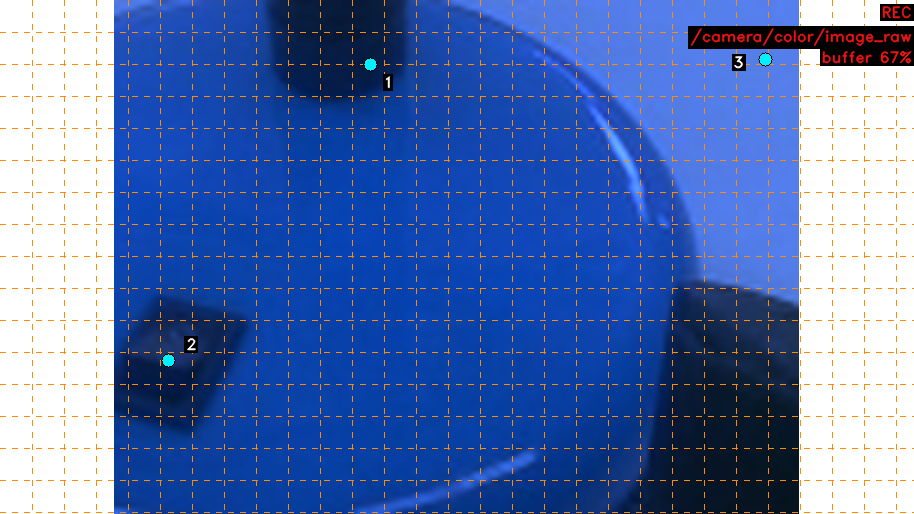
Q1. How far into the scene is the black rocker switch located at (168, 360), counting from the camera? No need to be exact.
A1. about 15 cm

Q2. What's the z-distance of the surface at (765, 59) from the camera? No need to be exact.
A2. about 26 cm

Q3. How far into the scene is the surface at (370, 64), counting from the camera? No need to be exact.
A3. about 20 cm

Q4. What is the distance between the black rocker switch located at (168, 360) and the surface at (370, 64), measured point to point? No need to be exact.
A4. about 7 cm

